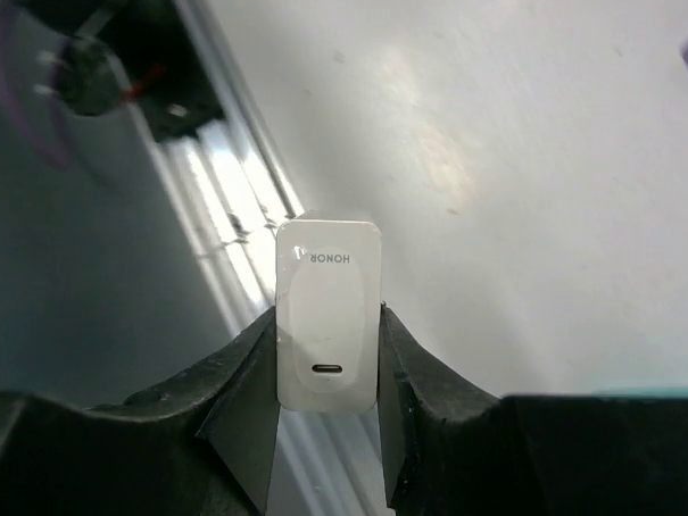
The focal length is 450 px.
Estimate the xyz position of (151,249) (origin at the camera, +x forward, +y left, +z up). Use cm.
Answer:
(40.1, 17.2, 0.8)

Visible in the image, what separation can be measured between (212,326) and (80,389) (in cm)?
14.0

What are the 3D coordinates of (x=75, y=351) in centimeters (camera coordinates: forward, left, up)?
(40.5, 24.5, -8.6)

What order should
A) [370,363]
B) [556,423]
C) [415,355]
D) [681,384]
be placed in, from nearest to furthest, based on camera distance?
[556,423] → [415,355] → [370,363] → [681,384]

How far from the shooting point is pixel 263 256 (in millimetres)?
384

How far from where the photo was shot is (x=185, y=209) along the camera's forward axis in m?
0.396

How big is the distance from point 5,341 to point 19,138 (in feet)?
0.639

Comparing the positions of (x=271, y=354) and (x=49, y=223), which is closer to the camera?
(x=271, y=354)

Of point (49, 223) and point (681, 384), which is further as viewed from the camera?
point (49, 223)

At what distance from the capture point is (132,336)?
39.8cm

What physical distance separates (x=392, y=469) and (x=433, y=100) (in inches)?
13.27

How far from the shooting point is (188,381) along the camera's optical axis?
0.085 meters

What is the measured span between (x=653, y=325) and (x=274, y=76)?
1.211 feet

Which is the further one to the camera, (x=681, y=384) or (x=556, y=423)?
(x=681, y=384)

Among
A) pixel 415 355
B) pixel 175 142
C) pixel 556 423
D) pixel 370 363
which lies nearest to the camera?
pixel 556 423

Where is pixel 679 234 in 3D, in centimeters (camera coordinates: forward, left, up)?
(33.7, -25.6, 1.8)

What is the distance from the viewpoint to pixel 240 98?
1.295 ft

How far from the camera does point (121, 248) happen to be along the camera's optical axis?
40.5 centimetres

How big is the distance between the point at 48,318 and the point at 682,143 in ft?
1.834

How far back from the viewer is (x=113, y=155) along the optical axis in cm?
41.2

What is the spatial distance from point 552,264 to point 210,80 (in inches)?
12.91

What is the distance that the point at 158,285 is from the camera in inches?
15.65

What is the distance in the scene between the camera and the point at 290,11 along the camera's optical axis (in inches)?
15.56
